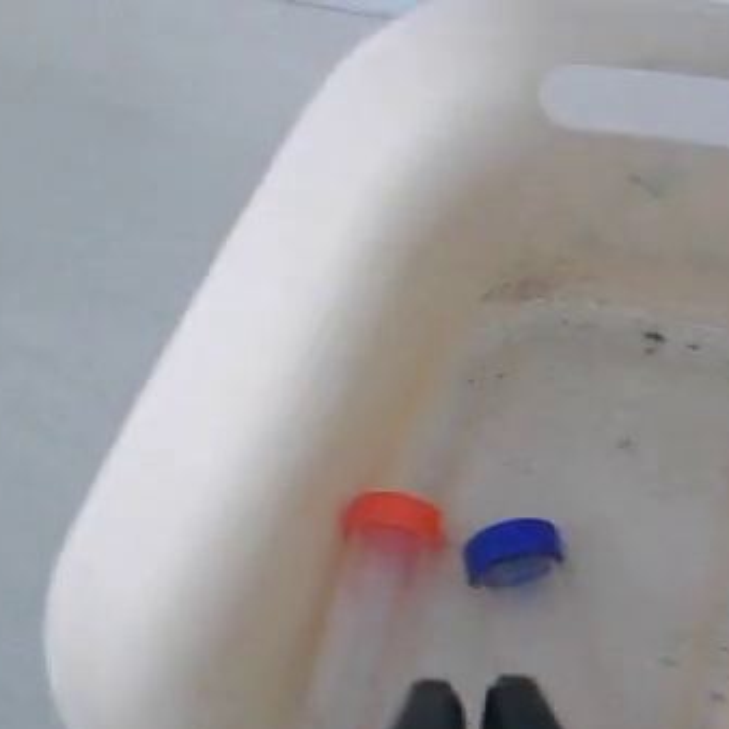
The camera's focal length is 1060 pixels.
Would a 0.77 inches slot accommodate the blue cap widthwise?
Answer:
No
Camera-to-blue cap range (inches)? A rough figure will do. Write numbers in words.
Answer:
Fourteen inches
